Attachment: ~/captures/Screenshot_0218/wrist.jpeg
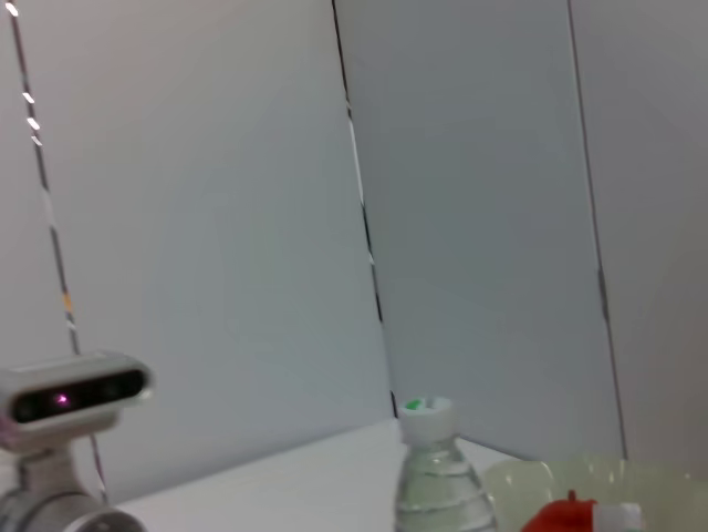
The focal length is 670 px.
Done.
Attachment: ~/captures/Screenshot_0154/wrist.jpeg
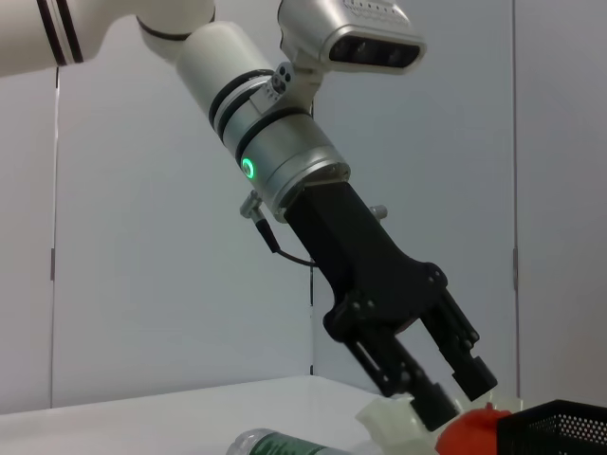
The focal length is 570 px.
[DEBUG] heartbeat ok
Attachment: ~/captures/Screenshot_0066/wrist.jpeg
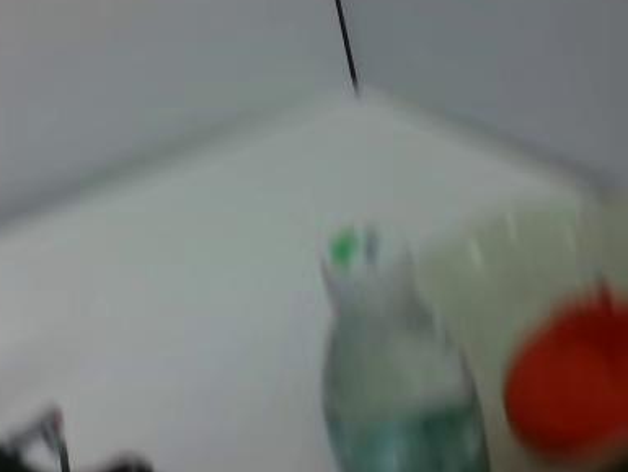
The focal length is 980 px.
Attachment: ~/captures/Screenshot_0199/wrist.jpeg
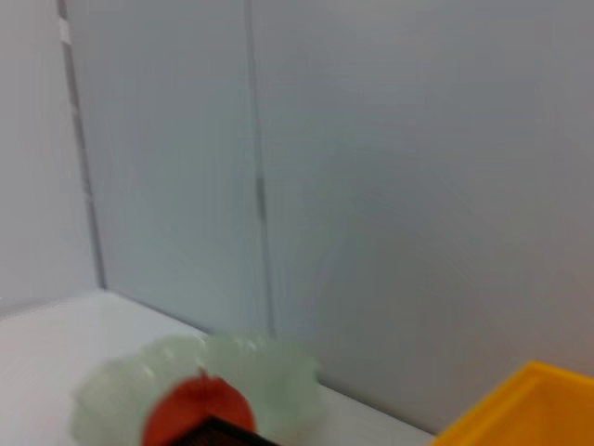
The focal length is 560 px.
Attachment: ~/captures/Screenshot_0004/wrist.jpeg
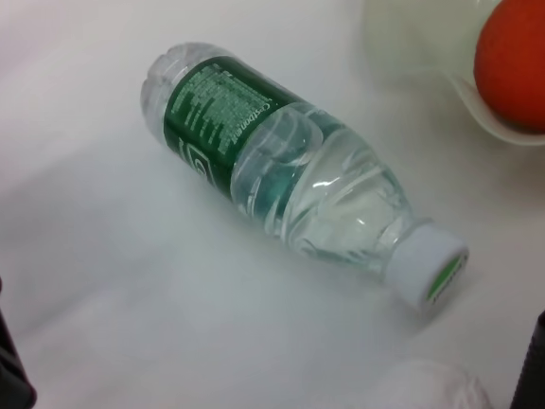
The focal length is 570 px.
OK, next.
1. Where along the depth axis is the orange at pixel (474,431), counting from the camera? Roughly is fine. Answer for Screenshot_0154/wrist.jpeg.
461mm.
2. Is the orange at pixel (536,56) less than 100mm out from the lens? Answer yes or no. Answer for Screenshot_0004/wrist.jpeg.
No.
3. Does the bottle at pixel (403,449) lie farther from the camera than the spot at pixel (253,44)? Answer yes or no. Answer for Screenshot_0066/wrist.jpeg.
No.
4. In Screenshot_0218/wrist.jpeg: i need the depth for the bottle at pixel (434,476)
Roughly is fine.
373mm.
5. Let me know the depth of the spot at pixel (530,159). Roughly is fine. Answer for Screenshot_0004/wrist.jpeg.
270mm.
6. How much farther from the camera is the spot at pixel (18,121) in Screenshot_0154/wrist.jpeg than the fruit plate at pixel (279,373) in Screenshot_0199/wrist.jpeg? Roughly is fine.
234mm.
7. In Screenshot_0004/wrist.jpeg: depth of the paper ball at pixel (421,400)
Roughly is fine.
215mm.
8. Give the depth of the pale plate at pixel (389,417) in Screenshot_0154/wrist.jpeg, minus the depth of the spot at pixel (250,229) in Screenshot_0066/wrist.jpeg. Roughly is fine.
-184mm.
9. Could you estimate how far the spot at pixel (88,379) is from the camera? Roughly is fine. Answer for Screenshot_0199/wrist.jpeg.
507mm.
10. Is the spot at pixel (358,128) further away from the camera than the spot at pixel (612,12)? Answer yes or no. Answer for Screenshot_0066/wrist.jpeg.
Yes.
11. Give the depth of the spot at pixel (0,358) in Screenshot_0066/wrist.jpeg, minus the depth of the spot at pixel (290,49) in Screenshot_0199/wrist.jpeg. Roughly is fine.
126mm.
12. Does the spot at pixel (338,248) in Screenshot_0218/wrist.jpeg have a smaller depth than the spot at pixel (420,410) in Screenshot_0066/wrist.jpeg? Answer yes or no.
No.
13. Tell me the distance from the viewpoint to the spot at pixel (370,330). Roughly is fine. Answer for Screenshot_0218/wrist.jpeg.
965mm.
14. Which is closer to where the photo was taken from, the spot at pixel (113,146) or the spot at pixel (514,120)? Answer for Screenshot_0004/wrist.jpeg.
The spot at pixel (514,120).
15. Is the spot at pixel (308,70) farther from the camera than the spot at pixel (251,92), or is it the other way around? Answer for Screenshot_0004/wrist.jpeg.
The spot at pixel (308,70).
